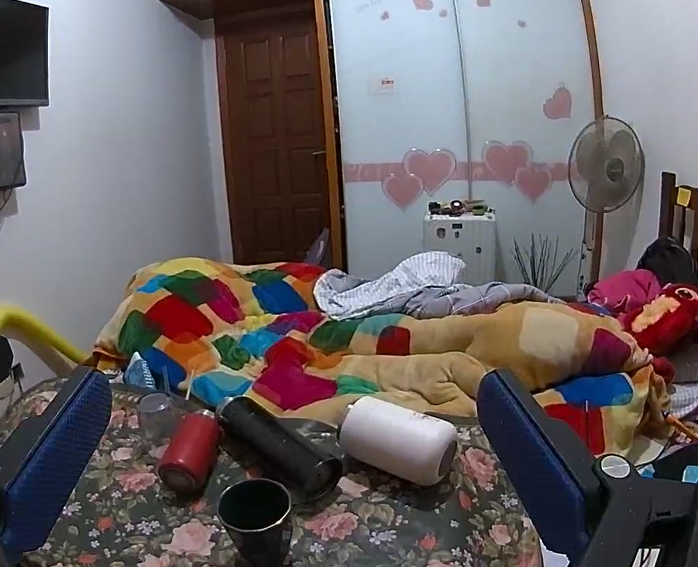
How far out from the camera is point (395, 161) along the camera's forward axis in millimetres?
2328

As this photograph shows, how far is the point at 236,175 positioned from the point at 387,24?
1.60 metres

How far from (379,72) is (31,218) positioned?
188.2 centimetres

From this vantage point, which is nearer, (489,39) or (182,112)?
(489,39)

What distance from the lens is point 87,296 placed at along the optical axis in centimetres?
176.8

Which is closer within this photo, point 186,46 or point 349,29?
point 349,29

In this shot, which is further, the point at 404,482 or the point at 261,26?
the point at 261,26

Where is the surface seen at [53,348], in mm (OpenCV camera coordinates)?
(-1194, 291, 1484)

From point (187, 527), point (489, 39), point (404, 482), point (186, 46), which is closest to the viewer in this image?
point (187, 527)

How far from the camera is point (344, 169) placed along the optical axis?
238.4cm

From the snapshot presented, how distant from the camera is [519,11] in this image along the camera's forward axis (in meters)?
1.94

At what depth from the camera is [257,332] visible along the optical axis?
1162mm

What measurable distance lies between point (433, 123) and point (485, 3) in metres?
0.78

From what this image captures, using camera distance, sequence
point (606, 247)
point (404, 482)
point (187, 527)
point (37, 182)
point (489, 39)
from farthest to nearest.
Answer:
1. point (606, 247)
2. point (489, 39)
3. point (37, 182)
4. point (404, 482)
5. point (187, 527)

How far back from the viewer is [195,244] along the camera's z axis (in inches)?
113.06

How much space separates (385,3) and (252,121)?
1348 millimetres

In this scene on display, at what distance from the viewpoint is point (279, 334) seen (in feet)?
3.69

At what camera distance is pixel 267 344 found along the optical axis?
1.09 meters

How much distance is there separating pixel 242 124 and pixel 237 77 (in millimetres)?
366

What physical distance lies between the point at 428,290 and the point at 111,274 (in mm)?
1633

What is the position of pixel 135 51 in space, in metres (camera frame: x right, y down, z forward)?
(-1.183, -1.318, 2.011)

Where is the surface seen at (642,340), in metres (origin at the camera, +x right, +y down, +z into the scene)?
(0.753, 0.156, 0.922)

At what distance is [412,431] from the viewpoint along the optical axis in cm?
49.6
